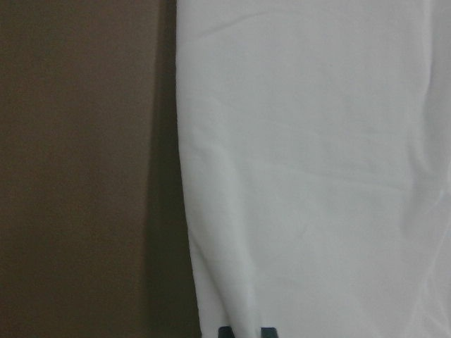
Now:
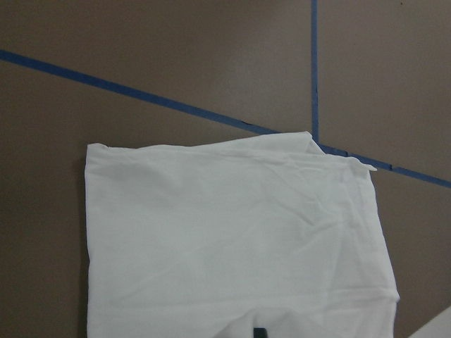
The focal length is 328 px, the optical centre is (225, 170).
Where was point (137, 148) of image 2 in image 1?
out of view
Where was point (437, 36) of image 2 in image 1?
out of view
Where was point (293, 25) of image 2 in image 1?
out of view
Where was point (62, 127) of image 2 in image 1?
out of view
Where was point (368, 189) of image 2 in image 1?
out of view
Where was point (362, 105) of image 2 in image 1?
out of view
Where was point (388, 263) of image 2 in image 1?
out of view
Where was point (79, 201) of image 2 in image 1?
out of view
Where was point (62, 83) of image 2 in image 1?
out of view
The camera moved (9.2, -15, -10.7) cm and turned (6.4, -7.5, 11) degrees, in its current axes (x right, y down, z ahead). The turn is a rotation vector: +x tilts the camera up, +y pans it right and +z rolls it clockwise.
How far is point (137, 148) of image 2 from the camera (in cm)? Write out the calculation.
In image 1: out of view, so can't triangulate
Estimated depth ≈ 32.1 cm
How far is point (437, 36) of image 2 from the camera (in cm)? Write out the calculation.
In image 1: out of view, so can't triangulate
Estimated depth ≈ 59.6 cm
